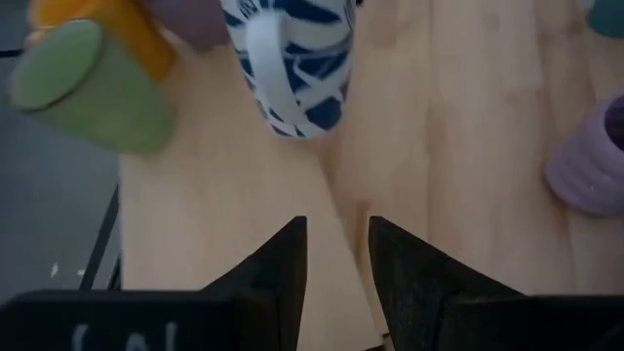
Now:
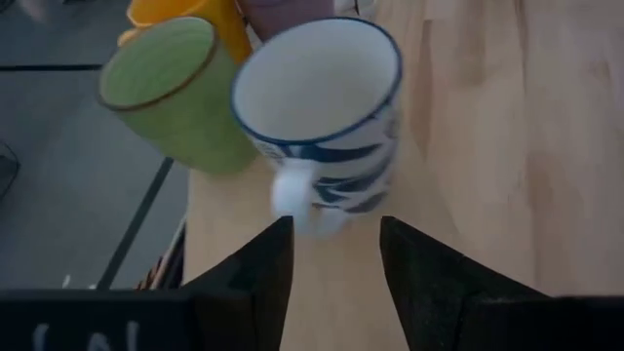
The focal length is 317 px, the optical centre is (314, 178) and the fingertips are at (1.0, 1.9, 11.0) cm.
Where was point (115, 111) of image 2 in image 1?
[30, 113]
